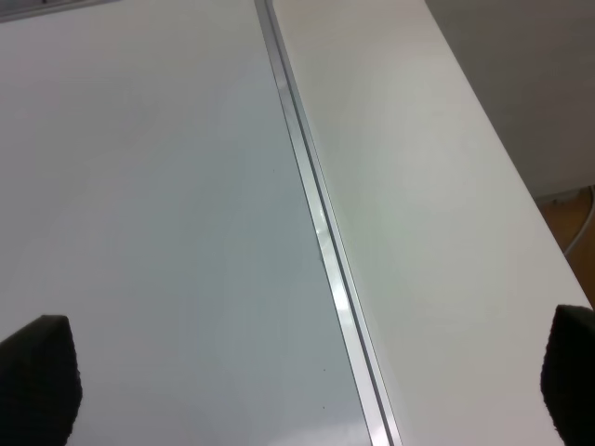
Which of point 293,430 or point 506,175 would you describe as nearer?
point 293,430

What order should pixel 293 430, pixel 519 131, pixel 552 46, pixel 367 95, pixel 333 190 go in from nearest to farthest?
pixel 293 430 → pixel 333 190 → pixel 367 95 → pixel 552 46 → pixel 519 131

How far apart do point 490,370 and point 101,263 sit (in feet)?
0.954

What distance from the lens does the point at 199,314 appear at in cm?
40.9

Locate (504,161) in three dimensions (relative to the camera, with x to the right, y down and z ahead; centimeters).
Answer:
(17.3, -5.3, 48.1)

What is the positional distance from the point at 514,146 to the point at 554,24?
0.981ft

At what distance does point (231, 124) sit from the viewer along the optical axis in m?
0.515

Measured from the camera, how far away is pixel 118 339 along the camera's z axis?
0.398m

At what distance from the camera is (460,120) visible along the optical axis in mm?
512

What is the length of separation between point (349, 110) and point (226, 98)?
116mm

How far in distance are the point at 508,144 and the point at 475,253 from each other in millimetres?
683

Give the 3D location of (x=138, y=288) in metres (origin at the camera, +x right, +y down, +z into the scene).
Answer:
(-0.120, 0.048, 0.421)

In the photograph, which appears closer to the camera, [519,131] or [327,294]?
[327,294]

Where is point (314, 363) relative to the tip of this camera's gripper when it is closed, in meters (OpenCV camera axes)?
(0.008, 0.065, 0.265)

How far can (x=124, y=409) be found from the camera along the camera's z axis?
14.58 inches

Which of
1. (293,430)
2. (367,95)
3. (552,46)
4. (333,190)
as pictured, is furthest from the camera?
(552,46)

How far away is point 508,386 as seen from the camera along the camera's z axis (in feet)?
1.225

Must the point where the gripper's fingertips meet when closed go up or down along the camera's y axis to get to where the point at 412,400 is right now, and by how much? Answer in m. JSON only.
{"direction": "down", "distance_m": 0.085}

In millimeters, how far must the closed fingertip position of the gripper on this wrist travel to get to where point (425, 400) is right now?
274

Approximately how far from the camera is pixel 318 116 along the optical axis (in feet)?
1.703

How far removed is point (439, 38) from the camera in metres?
0.578

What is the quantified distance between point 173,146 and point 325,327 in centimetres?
21.7

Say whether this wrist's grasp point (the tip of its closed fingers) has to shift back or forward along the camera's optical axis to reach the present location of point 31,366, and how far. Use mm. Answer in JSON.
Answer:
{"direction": "back", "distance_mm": 21}

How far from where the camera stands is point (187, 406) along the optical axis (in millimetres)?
370

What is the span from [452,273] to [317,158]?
151 millimetres

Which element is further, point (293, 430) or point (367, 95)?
point (367, 95)

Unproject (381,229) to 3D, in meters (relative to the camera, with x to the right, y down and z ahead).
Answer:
(0.065, 0.004, 0.446)
